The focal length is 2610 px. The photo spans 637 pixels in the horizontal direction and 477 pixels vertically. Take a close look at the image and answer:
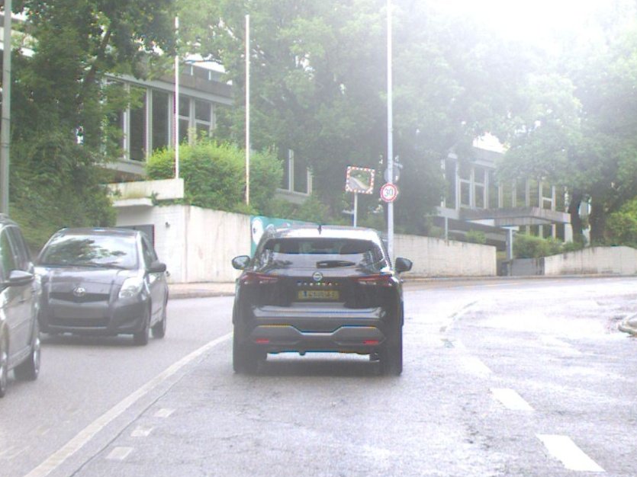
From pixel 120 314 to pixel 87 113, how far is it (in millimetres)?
31738

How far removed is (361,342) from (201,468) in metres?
10.9

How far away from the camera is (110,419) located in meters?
19.9

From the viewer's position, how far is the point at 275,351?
89.5 feet

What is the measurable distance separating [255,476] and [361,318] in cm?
1118

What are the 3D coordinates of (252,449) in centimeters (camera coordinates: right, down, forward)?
(-43, 140, 1738)

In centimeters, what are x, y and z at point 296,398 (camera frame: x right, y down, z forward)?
(-19, 137, 2249)

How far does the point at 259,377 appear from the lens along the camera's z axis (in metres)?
26.0

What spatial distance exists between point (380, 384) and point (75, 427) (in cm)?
626

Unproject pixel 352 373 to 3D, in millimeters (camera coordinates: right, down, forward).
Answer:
(348, 1378, 26793)

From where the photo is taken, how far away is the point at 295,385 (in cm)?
2479

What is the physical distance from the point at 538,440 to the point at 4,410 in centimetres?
461

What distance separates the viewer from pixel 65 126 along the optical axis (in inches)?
2376

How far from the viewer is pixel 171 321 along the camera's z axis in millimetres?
34198

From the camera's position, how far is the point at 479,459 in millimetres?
17402

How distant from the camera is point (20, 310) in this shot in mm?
23591

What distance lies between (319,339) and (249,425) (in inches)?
291

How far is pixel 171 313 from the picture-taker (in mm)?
34217
